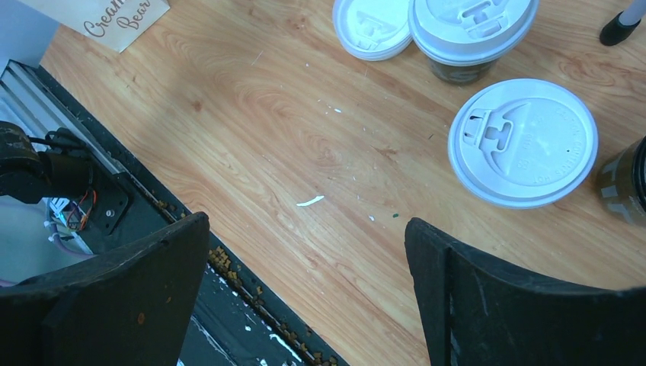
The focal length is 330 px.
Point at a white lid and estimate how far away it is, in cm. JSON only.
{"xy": [523, 137], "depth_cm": 21.6}
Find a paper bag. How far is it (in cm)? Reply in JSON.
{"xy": [110, 20], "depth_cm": 44.5}
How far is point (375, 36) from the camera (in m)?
0.337
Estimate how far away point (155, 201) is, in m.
0.469
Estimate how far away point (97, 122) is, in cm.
52.3
